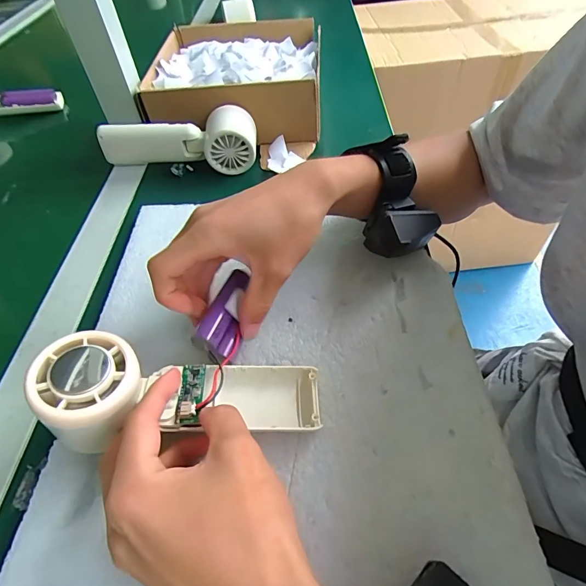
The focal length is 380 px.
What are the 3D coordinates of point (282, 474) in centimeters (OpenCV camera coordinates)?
(-0.6, 10.8, 22.7)

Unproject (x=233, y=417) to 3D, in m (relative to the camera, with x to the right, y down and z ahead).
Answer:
(-0.031, 0.065, 0.199)

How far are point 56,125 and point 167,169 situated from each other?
285mm

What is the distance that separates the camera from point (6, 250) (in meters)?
0.686

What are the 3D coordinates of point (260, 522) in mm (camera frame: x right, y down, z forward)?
(-13, 94, 157)

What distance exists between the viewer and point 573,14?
1006mm

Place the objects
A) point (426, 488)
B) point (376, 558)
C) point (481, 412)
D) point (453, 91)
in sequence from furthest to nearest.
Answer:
point (453, 91) > point (481, 412) > point (426, 488) > point (376, 558)

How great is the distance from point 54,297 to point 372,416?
28.4 centimetres

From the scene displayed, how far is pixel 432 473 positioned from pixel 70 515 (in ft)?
0.686

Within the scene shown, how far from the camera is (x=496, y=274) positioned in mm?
1253

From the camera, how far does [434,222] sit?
31.7cm

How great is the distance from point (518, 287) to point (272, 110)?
3.609ft

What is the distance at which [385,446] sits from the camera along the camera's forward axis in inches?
9.19

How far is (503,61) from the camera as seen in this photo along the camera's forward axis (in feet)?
2.688

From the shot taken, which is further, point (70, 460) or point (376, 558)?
point (70, 460)

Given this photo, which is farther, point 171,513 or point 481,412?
point 481,412

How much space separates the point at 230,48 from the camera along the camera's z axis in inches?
19.18

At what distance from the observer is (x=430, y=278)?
12.30 inches

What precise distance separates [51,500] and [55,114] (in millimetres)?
566

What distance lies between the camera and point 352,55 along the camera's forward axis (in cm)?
69.6

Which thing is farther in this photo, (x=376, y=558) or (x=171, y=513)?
(x=376, y=558)

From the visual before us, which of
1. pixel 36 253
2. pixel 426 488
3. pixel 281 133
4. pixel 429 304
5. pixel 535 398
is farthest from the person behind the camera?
pixel 36 253

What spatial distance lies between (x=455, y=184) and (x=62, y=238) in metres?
0.691
